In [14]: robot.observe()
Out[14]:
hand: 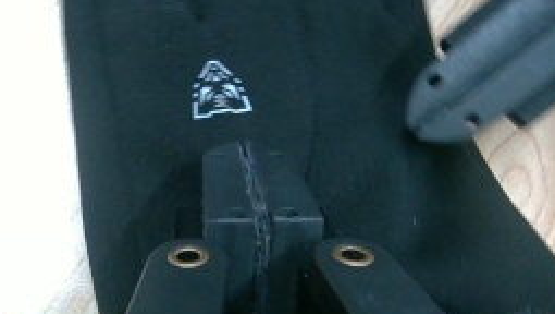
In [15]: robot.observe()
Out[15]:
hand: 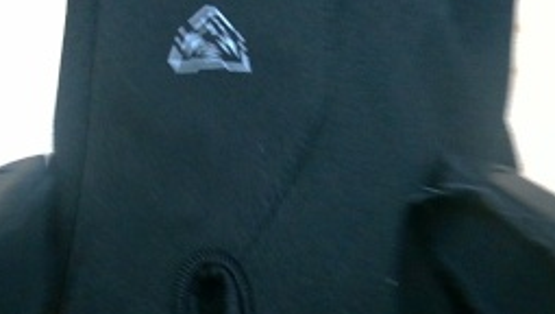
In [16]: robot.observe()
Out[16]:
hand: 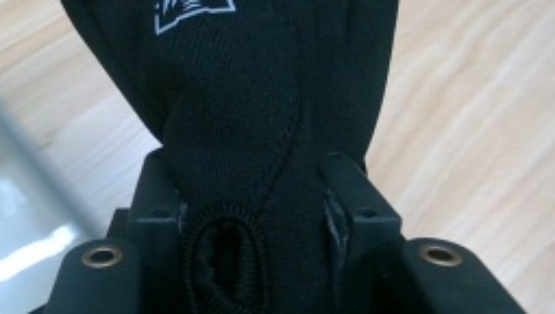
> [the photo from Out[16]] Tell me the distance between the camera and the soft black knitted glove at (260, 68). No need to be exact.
Close to 0.10 meters.
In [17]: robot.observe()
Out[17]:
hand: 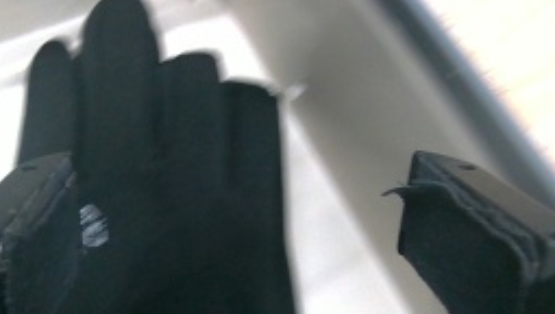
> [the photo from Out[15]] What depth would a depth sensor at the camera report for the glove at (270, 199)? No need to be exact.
Roughly 0.12 meters from the viewpoint.
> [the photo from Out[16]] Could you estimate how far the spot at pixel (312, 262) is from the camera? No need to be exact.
The spot at pixel (312, 262) sits about 0.09 meters away.
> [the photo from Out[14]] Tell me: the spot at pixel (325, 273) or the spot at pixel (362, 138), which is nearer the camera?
The spot at pixel (325, 273) is nearer the lens.
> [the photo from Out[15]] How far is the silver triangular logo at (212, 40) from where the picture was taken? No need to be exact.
Maybe 0.13 meters.
